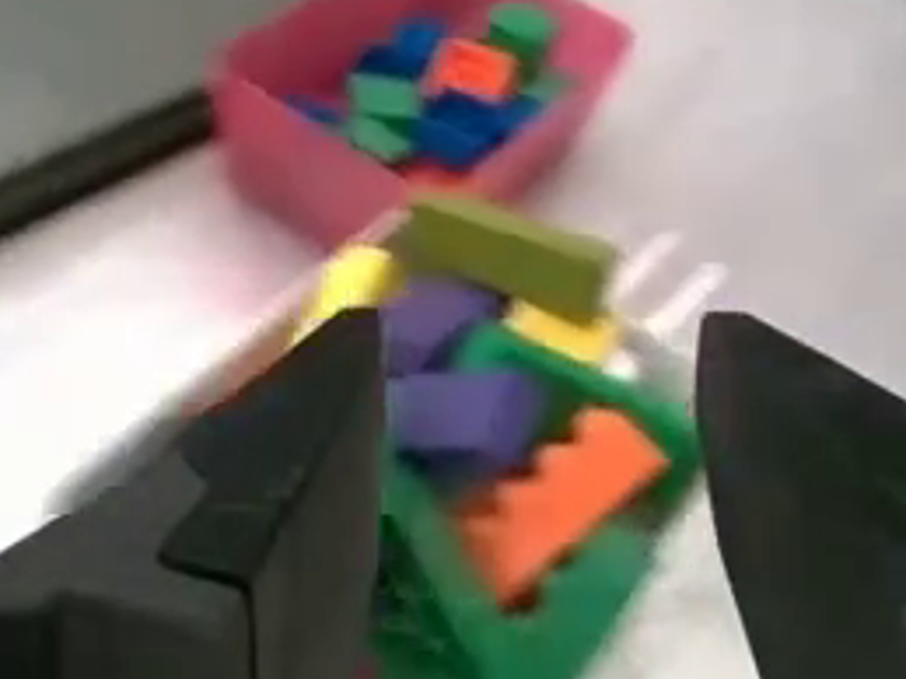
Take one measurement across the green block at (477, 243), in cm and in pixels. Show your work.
True size ≈ 7.3 cm
Edge pixels: (405, 220), (605, 286)
Size in pixels = sqrt((605 - 405)^2 + (286 - 220)^2) = 211 px
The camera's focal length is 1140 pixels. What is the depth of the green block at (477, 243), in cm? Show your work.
Depth = focal length * true size / size in pixels = 1140 * 7.3 / 211 = 39.4 cm
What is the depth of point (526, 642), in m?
0.296
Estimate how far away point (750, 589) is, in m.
0.090
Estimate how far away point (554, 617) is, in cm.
30.7
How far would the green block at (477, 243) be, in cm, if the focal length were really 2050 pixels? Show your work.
Depth = focal length * true size / size in pixels = 2050 * 7.3 / 211 = 70.9 cm
